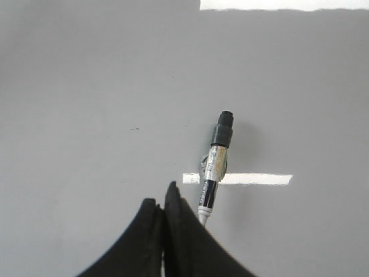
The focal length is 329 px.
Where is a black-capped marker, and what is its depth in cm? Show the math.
Position in the image: (216, 165)
Edges: (201, 166), (226, 169)
Apparent span = √((226 - 201)² + (169 - 166)²) = 25 px
Physical span ≈ 2.8 cm
Depth = focal length · physical span / apparent span = 329 · 2.8 / 25 = 36.8 cm
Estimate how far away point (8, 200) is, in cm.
36.2
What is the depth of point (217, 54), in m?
0.396
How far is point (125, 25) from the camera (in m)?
0.401
